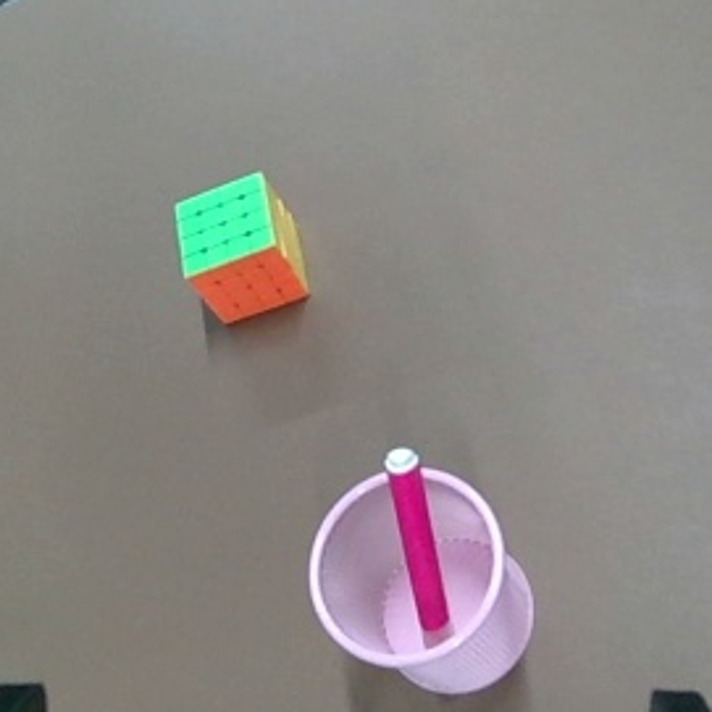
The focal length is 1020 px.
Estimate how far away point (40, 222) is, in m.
0.76
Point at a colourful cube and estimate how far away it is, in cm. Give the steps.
Position in the image: (240, 250)
Edges: (219, 188), (259, 310)
Apparent size = √((259 - 219)² + (310 - 188)²) = 128 px
Physical size ≈ 8.0 cm
Depth = focal length · physical size / apparent size = 1020 · 8.0 / 128 = 63.8 cm
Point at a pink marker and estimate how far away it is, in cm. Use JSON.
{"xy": [411, 500], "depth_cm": 46.2}
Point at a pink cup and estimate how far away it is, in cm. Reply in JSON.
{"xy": [358, 571], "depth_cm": 50.6}
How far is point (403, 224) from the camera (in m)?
0.67
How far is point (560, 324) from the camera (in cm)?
59.9
